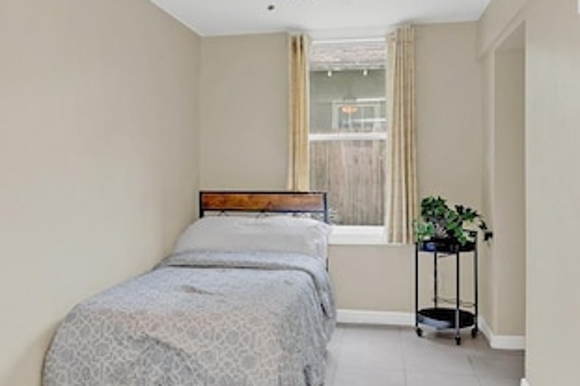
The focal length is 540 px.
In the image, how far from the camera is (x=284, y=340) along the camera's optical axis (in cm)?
267

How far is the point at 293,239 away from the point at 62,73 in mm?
2086

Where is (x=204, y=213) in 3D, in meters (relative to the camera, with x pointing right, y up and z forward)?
(-0.78, -0.18, 4.88)

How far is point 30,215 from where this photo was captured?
8.29ft

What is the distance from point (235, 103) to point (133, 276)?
194cm

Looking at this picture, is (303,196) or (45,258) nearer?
(45,258)

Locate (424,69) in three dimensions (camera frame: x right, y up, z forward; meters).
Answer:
(1.13, 1.05, 4.59)

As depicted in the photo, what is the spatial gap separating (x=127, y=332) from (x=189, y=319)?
0.32 m

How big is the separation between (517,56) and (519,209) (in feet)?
3.67

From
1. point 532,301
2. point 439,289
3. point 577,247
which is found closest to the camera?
point 577,247

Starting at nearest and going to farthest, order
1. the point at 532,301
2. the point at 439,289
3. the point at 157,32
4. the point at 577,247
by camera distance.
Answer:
the point at 577,247 → the point at 532,301 → the point at 157,32 → the point at 439,289

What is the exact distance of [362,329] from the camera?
181 inches

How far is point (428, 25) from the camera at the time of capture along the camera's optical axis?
15.0 feet

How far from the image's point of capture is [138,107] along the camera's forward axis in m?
3.64

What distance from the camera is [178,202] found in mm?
4398

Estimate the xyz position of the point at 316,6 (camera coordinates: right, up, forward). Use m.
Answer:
(0.19, 1.40, 3.98)

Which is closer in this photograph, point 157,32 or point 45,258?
point 45,258

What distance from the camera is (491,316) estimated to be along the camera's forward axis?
4216 millimetres

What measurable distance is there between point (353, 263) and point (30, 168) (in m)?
2.92

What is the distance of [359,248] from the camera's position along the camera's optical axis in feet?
15.5

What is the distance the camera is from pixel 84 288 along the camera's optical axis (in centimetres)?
300

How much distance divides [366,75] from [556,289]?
9.19ft

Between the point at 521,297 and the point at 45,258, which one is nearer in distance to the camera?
the point at 45,258
